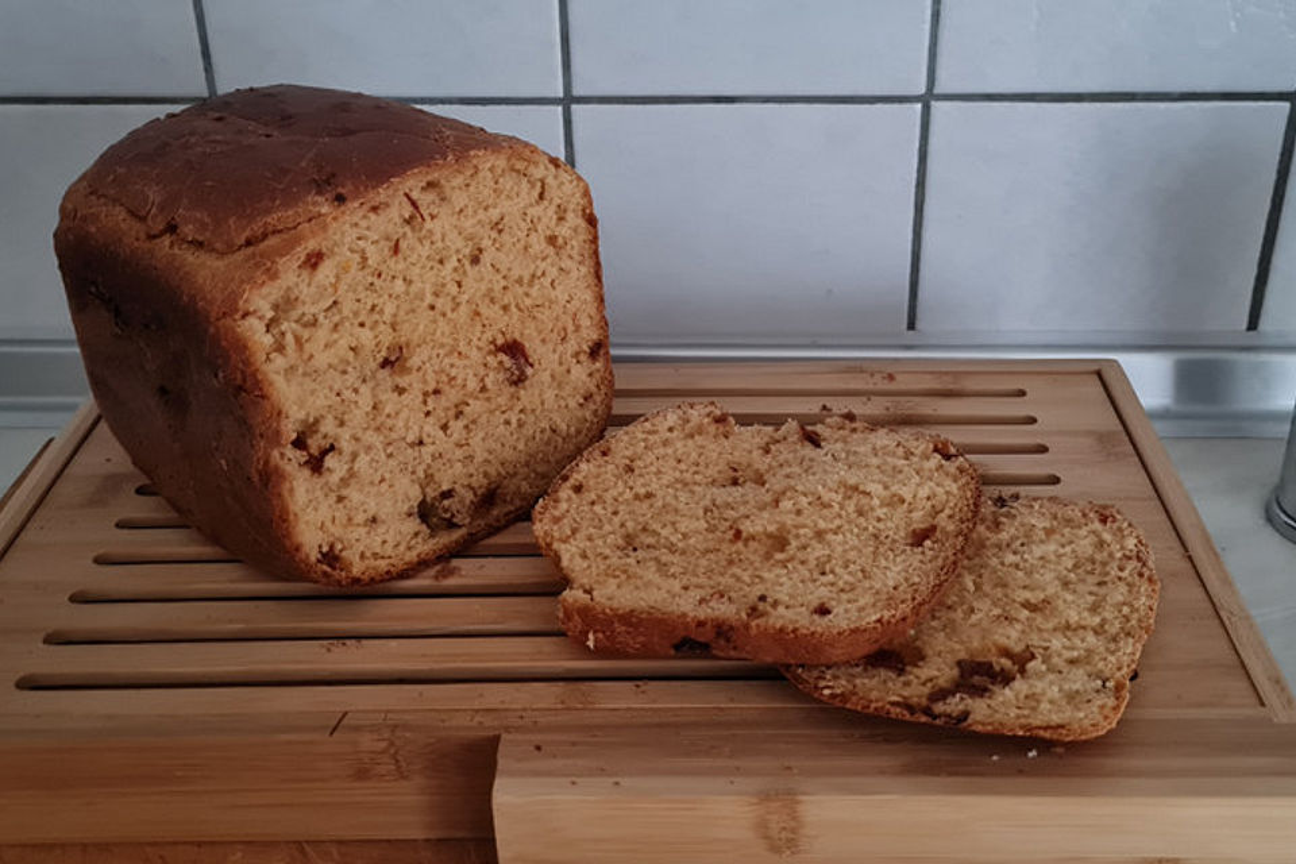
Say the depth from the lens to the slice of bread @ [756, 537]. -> Around 55.5 centimetres.
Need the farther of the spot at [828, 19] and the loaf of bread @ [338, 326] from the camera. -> The spot at [828, 19] is further.
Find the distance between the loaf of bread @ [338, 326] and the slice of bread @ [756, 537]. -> It comes to 13.7 centimetres.
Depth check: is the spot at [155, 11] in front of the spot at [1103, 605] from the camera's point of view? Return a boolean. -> False
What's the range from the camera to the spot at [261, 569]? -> That's 57.3 centimetres.
